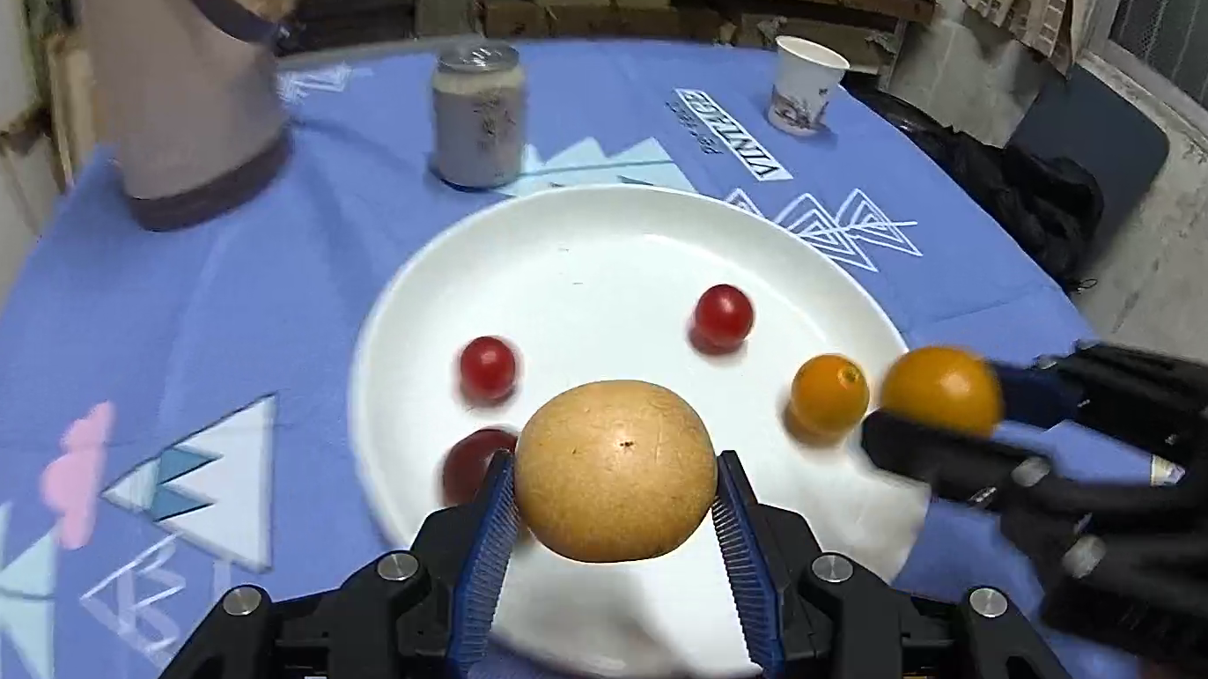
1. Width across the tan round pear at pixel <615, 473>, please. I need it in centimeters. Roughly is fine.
4 centimeters
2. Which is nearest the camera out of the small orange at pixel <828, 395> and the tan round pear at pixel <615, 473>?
the tan round pear
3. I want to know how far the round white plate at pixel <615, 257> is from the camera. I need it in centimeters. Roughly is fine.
30 centimeters
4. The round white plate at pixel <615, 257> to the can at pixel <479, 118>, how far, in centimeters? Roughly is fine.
13 centimeters
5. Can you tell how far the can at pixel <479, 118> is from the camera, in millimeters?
316 millimeters
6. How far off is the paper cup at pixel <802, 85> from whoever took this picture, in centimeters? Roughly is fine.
45 centimeters
